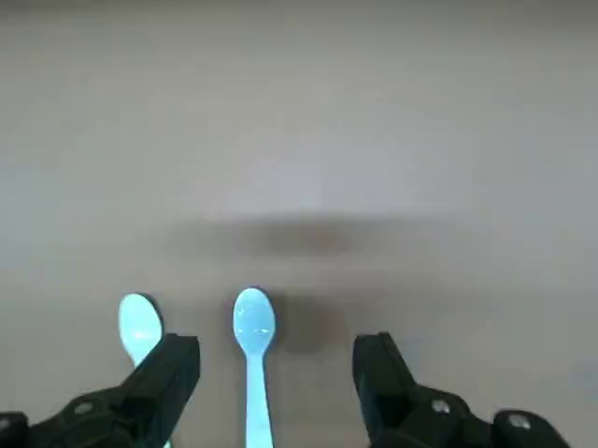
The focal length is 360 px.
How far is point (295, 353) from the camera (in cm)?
29.0
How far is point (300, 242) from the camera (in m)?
0.285
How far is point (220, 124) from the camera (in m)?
0.280
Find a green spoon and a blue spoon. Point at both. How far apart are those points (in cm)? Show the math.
Green spoon: pixel (138, 322), depth ≈ 28.6 cm
Blue spoon: pixel (252, 324), depth ≈ 28.4 cm
Difference in the image plane ≈ 9.1 cm
Depth difference = 28.6 - 28.4 = 0.2 cm
Straight-line distance = √(difference in the image plane² + depth difference²) = √(9.1² + 0.2²) = 9.1 cm
